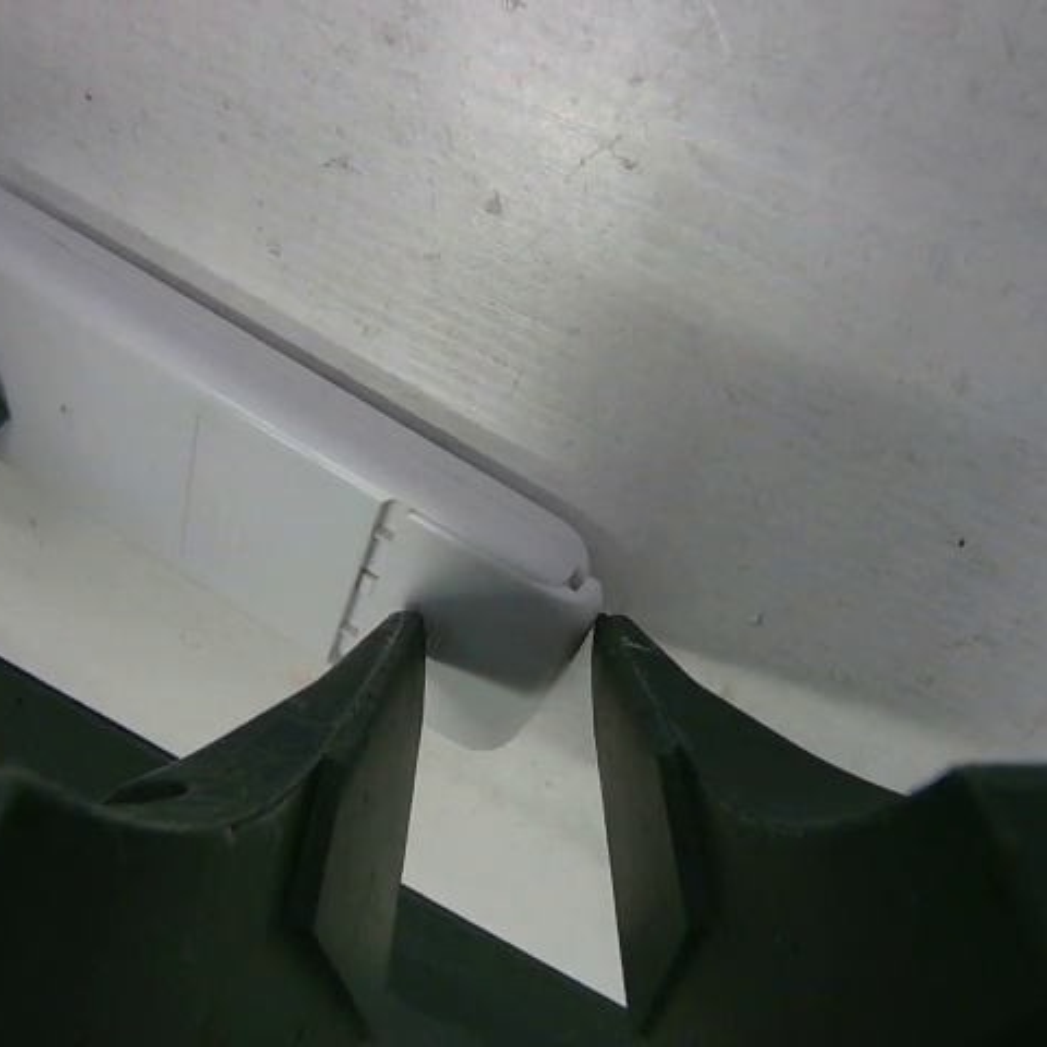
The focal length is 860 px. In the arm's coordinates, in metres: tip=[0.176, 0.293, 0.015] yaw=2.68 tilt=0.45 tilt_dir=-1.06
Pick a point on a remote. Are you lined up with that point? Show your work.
Remote: pixel (201, 437)
Going straight down, the gripper lands at: (506, 628)
Gap right in the image: about -0.051 m
Gap up in the image: about 0.031 m
Image right, in the arm's axes = (cos(yaw), sin(yaw)) = (cos(2.68), sin(2.68)) = (-0.895, 0.445)
Image up, in the arm's axes = (-sin(yaw), cos(yaw)) = (-0.445, -0.895)
Move = gap right * image right + gap up * image up = -0.051 * (-0.895, 0.445) + 0.031 * (-0.445, -0.895) = (0.032, -0.050) m
New position = tip + move = (0.176, 0.293) + (0.032, -0.050) = (0.208, 0.243) m
Distance to move = sqrt(0.032^2 + (-0.050)^2) = 0.059 m
Lined up (within 0.02 m)? 0.059 >= 0.02, so no
